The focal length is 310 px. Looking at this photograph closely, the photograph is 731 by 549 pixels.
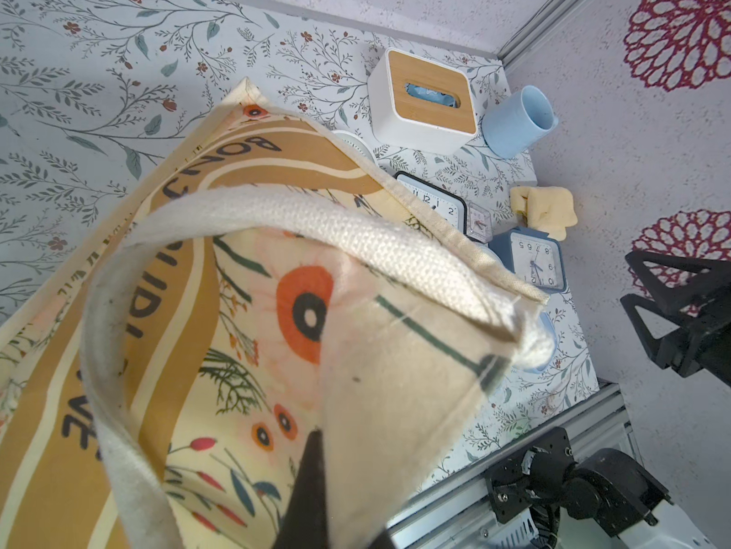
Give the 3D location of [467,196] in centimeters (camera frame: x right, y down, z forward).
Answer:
(18.1, -13.3, 58.1)

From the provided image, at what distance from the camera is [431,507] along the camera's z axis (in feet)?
1.415

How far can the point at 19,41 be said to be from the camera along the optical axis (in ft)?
0.970

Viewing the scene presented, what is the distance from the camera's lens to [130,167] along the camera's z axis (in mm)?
326

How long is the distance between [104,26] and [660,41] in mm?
872

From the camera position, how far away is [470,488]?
0.465 metres

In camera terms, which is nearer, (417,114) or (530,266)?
(417,114)

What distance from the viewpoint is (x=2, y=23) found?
0.291m

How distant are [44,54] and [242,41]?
232mm

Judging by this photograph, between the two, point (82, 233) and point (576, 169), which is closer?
point (82, 233)

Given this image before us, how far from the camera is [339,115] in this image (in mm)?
481

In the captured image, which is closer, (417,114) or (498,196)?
(417,114)

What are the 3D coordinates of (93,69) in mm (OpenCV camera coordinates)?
(-318, -225, 325)

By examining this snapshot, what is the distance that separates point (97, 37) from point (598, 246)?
0.922m

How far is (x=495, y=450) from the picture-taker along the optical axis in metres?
0.501

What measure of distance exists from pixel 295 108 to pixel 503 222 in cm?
42.4

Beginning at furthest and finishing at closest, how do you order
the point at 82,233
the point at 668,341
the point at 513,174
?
the point at 513,174, the point at 668,341, the point at 82,233

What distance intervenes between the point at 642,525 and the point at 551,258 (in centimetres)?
36.9

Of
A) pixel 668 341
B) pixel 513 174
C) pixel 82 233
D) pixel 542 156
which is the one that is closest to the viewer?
pixel 82 233

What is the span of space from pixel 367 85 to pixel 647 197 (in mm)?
563

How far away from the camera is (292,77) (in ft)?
1.486

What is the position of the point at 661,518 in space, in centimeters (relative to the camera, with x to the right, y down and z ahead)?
(33.4, 26.0, 38.9)

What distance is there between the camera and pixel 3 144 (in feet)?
0.900
